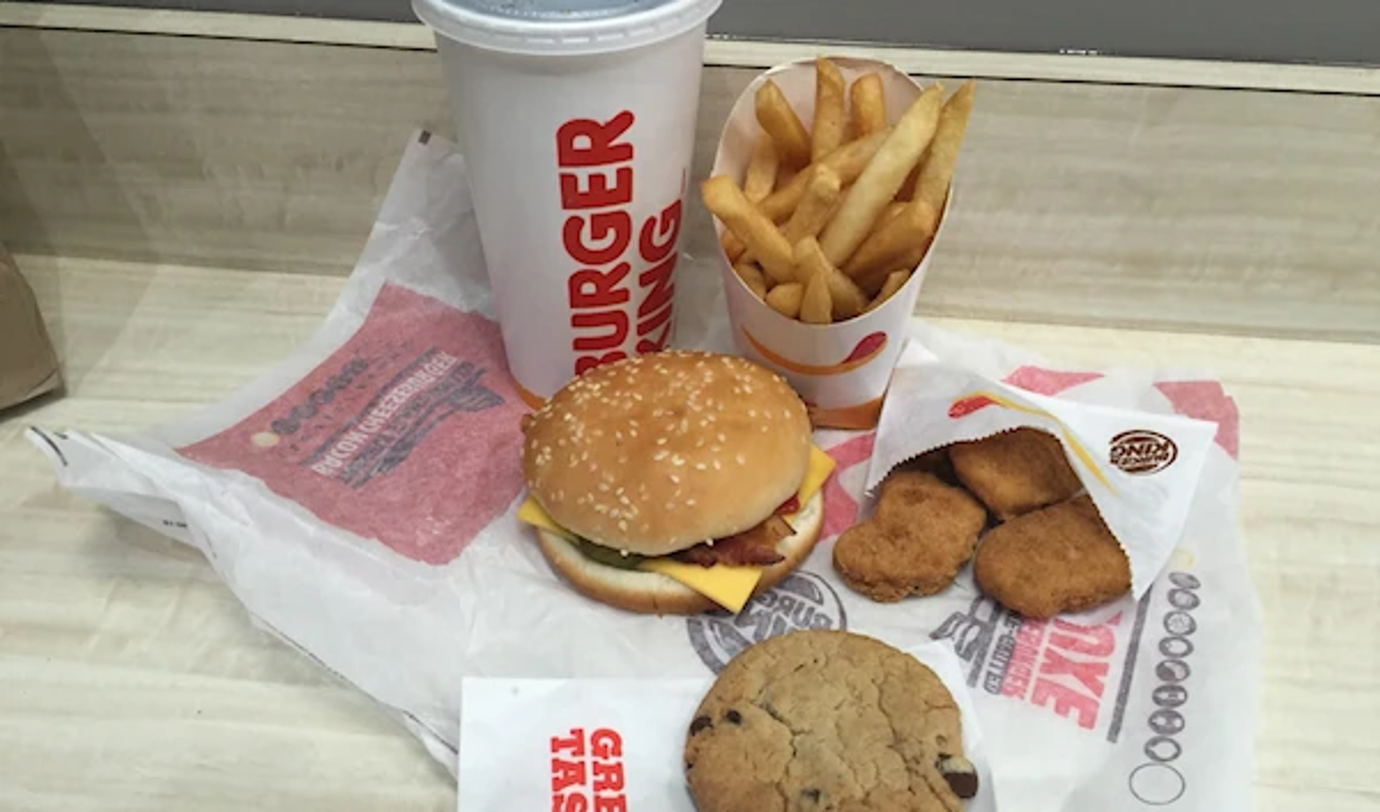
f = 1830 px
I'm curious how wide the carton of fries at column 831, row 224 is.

8 cm wide.

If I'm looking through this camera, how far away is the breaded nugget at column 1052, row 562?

The camera is 61 cm from the breaded nugget at column 1052, row 562.

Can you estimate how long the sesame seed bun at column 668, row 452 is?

Probably 10 cm.

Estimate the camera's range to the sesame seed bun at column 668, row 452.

Estimated at 61 cm.

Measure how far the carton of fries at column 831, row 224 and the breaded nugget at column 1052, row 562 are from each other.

It comes to 14 cm.

